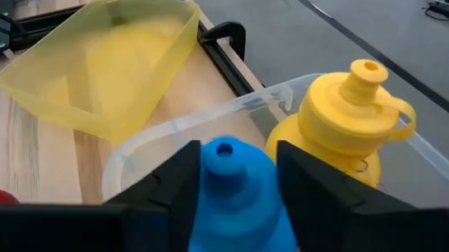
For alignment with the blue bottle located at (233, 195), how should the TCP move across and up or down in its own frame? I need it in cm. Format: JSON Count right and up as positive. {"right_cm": -0.3, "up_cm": -0.7}
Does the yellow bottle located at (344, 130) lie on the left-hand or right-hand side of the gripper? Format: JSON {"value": "right"}
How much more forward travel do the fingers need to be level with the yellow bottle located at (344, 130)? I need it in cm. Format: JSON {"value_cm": 2.0}
